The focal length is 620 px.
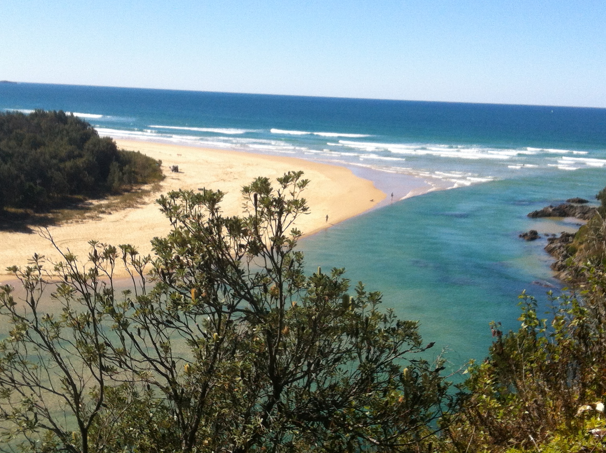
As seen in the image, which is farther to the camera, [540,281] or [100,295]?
[540,281]

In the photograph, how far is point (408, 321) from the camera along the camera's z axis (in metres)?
5.81

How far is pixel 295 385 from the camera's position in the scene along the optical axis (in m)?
5.46

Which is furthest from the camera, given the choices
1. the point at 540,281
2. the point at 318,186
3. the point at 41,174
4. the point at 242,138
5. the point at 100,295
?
the point at 242,138

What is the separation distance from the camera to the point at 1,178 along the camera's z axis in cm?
2561

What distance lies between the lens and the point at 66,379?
4.23m

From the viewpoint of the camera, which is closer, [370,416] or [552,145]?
[370,416]

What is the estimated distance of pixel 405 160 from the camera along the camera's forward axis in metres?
51.0

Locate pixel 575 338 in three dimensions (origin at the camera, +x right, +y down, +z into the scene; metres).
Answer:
(3.05, 1.26, 6.96)

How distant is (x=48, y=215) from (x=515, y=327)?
19.6 meters

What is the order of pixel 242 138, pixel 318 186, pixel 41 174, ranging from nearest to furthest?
pixel 41 174 < pixel 318 186 < pixel 242 138

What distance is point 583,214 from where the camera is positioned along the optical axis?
29.7 m

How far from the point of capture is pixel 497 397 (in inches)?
267

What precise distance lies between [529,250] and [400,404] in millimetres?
19853

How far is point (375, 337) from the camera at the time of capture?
5.50 m

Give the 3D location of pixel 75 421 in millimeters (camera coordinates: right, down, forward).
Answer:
(-3351, 2861, 9202)

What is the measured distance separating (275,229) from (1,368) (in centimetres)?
225

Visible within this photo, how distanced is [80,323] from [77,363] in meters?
6.95

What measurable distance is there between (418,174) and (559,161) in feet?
64.1

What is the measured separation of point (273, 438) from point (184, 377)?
42.2 inches

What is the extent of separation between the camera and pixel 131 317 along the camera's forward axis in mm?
4696

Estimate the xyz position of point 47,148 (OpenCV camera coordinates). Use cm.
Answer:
(-1297, -396, 3164)

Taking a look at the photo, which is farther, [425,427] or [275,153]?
[275,153]
